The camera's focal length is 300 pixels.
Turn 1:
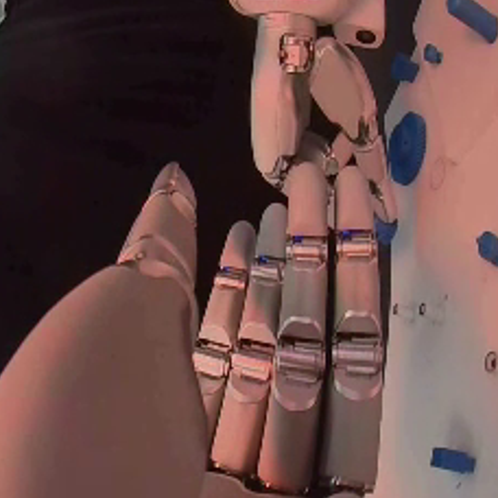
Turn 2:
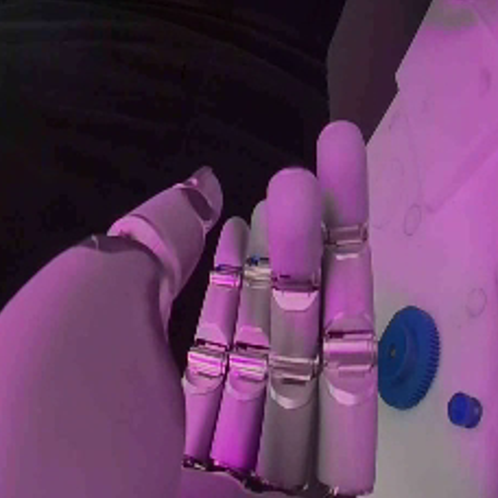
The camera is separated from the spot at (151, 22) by 93.2 centimeters.
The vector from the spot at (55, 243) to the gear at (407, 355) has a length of 67.3 centimeters.
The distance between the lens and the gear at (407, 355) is 19.6 centimeters.
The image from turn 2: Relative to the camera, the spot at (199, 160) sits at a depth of 75.5 centimeters.
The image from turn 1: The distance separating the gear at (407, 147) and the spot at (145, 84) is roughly 73.5 centimeters.
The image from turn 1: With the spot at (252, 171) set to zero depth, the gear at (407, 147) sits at -44.8 centimeters.
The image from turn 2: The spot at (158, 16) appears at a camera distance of 95.4 centimeters.
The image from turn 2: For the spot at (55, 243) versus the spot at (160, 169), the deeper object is the spot at (160, 169).
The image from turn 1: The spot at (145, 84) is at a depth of 78.3 centimeters.
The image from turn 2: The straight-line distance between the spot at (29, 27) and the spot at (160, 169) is 81.8 centimeters.
